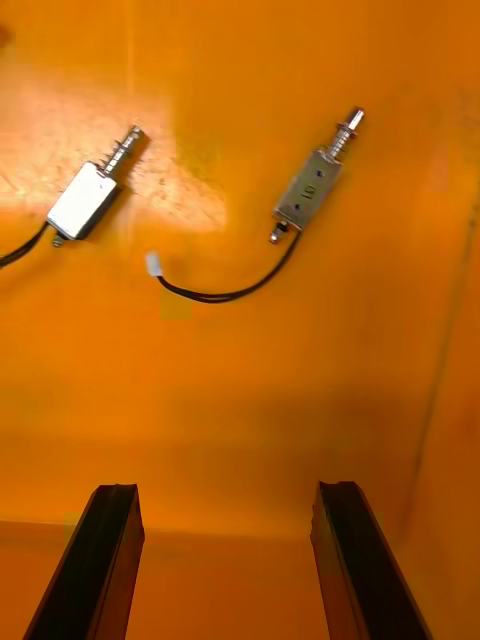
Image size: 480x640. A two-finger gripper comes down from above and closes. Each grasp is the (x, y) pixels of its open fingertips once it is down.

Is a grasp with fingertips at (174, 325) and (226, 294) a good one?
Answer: No

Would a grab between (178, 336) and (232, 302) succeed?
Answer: No

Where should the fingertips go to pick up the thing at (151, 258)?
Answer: [[147, 295], [201, 258]]

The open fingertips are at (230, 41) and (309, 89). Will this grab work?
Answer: No

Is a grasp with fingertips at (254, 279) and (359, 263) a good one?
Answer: No

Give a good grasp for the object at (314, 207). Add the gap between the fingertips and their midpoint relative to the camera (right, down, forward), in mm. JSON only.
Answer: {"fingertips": [[260, 176], [332, 225]], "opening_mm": 37, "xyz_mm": [28, -46, 165]}

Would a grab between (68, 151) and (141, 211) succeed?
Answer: Yes

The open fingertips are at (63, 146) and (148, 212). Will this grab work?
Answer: Yes

